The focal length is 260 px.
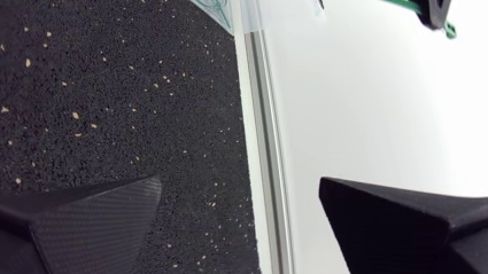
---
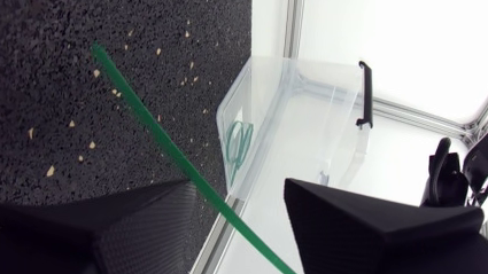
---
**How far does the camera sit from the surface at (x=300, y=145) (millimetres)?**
308 millimetres.

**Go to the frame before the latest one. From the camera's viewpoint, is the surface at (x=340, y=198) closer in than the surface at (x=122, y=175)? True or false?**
True.

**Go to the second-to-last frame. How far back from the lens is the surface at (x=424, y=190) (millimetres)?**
410 millimetres.

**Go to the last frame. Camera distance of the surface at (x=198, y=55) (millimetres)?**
231 millimetres.

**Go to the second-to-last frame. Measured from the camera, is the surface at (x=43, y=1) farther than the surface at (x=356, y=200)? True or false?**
True.

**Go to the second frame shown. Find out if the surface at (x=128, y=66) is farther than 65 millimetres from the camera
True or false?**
True.

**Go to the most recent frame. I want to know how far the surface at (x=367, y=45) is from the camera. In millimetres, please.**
679 millimetres.

